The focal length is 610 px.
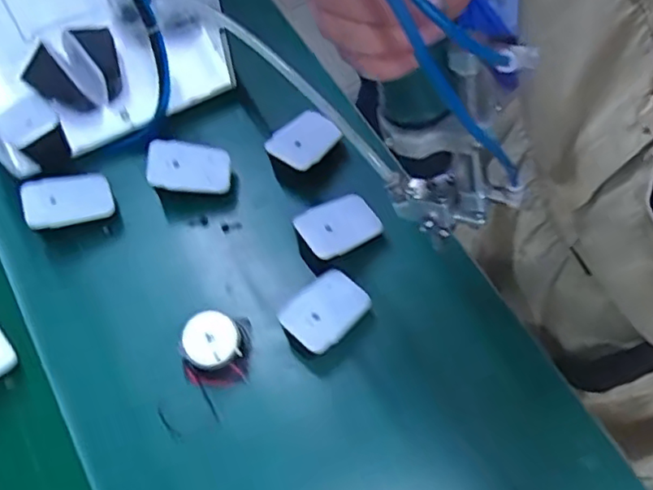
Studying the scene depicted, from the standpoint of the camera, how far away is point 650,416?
1.624 ft

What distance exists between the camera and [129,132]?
56.5 centimetres

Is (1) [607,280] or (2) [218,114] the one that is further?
(2) [218,114]

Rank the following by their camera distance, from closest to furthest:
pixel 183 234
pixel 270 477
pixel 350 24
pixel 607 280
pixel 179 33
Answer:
pixel 350 24 < pixel 607 280 < pixel 270 477 < pixel 183 234 < pixel 179 33

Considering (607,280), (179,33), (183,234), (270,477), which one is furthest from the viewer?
(179,33)

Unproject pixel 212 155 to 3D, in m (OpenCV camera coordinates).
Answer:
(-0.103, -0.080, 0.543)

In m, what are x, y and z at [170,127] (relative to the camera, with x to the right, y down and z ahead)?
(-0.146, -0.110, 0.566)

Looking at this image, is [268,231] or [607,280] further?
[268,231]

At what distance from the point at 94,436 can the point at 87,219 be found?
0.178m

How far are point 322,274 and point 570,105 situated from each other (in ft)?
0.806

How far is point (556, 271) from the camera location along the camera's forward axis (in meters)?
0.407

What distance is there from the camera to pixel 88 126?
55.7 cm

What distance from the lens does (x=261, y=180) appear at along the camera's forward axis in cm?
56.4

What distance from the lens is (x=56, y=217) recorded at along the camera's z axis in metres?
0.503

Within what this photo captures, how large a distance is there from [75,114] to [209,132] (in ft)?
0.403

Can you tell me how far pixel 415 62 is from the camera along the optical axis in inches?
9.62

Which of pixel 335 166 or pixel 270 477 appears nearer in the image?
pixel 270 477

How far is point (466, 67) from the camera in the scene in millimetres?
259

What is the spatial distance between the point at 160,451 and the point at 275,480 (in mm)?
91

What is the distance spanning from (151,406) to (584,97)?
368 millimetres

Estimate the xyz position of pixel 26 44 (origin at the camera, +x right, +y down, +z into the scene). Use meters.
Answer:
(-0.296, -0.198, 0.593)

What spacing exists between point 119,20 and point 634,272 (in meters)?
0.515

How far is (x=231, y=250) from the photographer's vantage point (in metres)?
0.533
